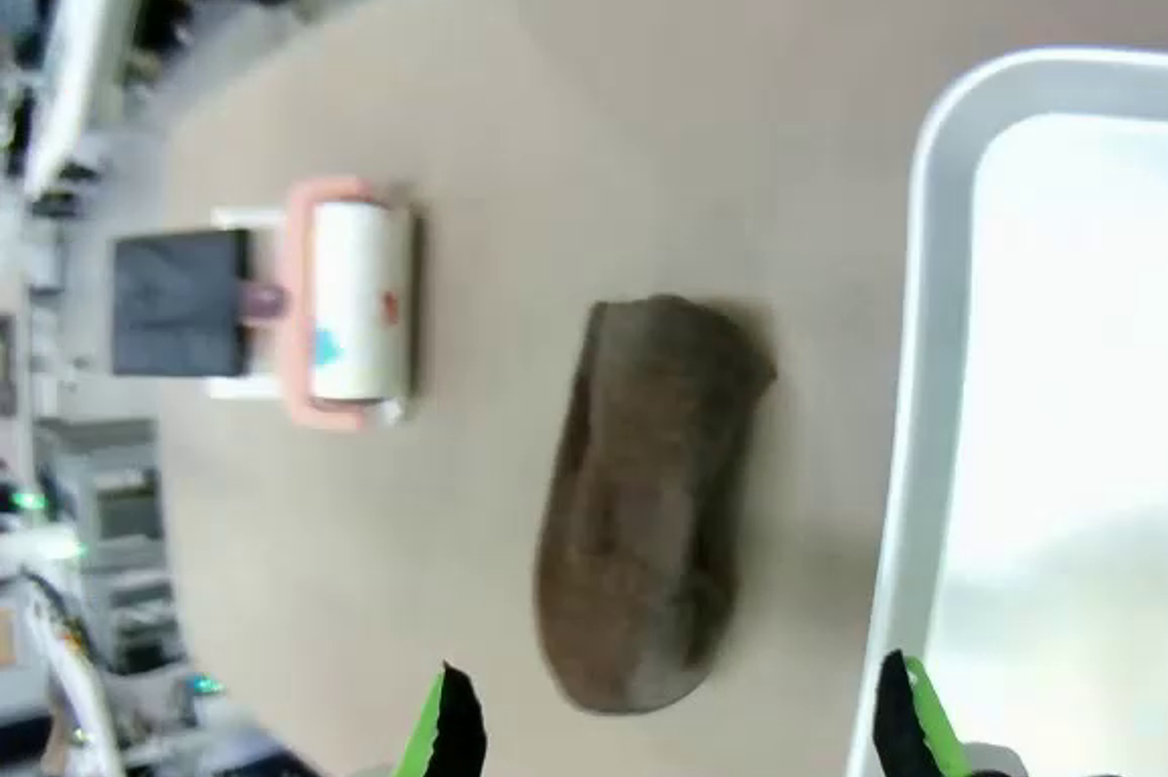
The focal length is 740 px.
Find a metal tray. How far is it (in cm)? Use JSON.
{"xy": [1086, 571], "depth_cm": 22.3}
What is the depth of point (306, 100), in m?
0.456
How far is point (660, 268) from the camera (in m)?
0.308
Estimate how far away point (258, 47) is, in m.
2.124
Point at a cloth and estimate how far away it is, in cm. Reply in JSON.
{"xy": [636, 541], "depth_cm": 27.0}
